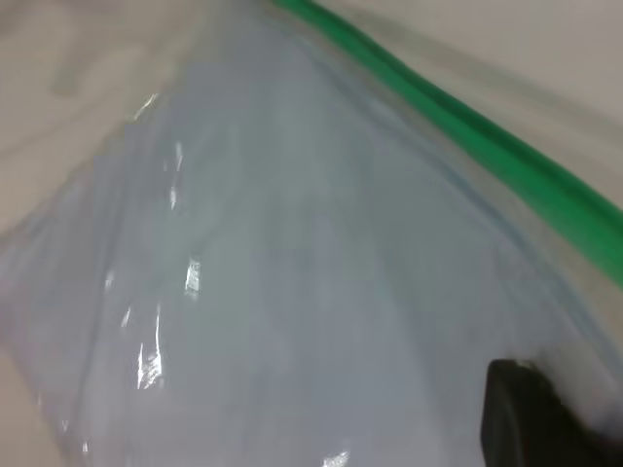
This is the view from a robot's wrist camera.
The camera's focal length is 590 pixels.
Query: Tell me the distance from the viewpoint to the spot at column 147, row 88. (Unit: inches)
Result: Roughly 13.1 inches from the viewpoint.
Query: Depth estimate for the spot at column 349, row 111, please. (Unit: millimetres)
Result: Somewhere near 255 millimetres.
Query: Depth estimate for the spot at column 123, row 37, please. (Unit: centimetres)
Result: I'd say 35.7 centimetres.
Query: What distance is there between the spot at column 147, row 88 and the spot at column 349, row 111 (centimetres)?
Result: About 13.5 centimetres.
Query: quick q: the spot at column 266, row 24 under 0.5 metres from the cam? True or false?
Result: True.
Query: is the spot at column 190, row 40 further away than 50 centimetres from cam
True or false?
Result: False.
